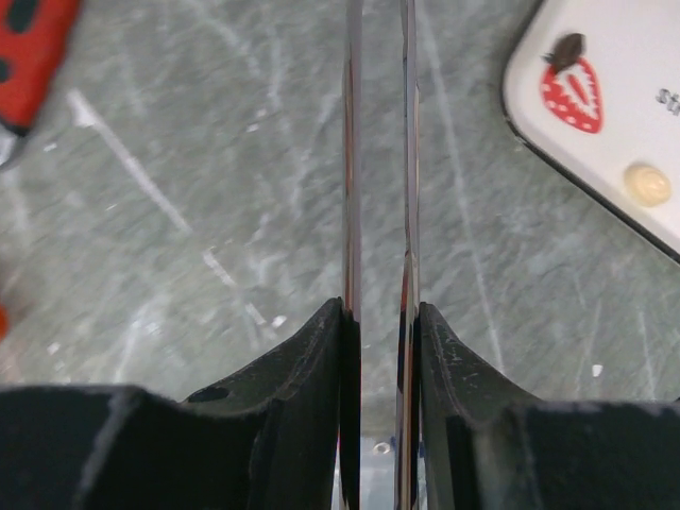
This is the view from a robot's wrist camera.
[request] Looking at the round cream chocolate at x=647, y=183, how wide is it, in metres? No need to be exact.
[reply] 0.03
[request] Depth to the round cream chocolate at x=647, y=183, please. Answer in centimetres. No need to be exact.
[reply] 33
